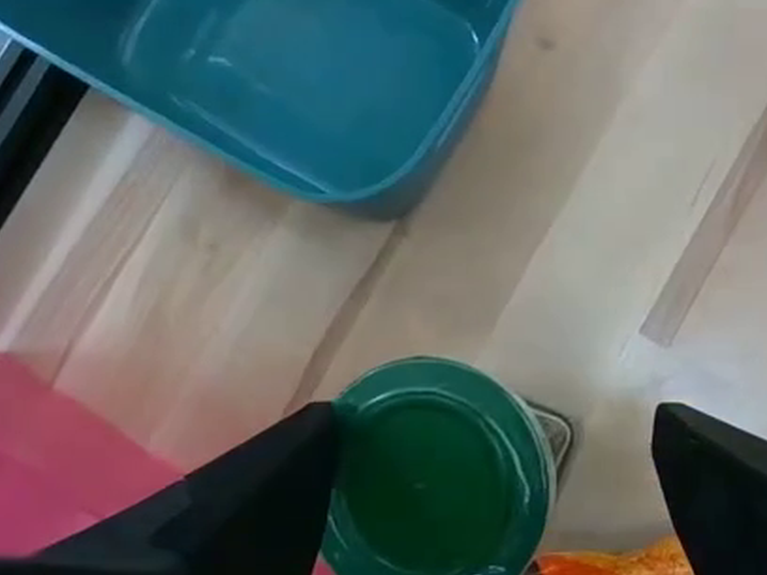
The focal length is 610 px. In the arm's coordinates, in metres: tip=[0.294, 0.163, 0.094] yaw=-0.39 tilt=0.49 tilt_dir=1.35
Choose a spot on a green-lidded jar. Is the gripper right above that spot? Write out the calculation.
Green-lidded jar: pixel (433, 474)
Where the gripper would land: (497, 427)
Gap right in the picture ~ -0.011 m
Gap up in the picture ~ -0.008 m
Picture right, in the arm's axes = (cos(yaw), sin(yaw)) = (cos(-0.39), sin(-0.39)) = (0.925, -0.380)
Picture up, in the arm's axes = (-sin(yaw), cos(yaw)) = (0.380, 0.925)
Move = gap right * picture right + gap up * picture up = -0.011 * (0.925, -0.380) + (-0.008) * (0.380, 0.925) = (-0.013, -0.003) m
Goal = tip + move = (0.294, 0.163) + (-0.013, -0.003) = (0.281, 0.160) m
Distance to move = sqrt((-0.013)**2 + (-0.003)**2) = 0.013 m
Lined up (within 0.02 m)? 0.013 < 0.02, so yes
